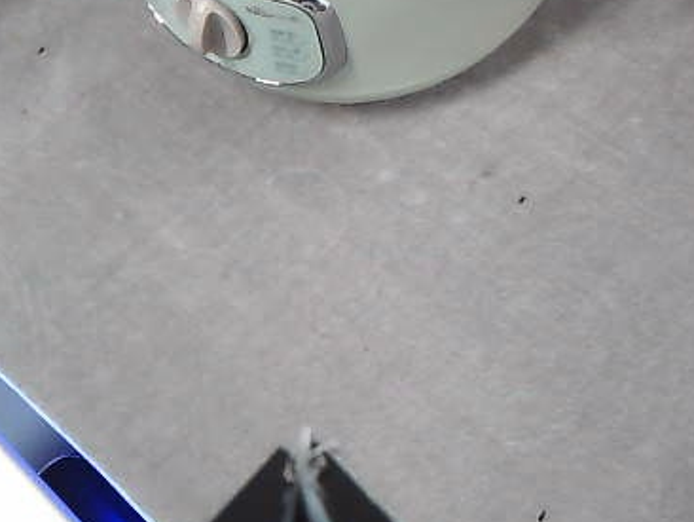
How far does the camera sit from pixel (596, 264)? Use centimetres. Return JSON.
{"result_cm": 45.0}
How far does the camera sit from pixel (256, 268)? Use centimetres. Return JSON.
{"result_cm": 46.1}
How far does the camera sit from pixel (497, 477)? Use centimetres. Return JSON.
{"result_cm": 41.5}
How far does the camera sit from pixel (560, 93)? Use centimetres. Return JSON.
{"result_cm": 48.6}
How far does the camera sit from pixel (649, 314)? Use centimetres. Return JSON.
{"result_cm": 43.9}
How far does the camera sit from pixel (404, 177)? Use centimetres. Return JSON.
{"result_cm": 47.4}
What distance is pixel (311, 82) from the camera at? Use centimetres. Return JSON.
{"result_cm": 44.1}
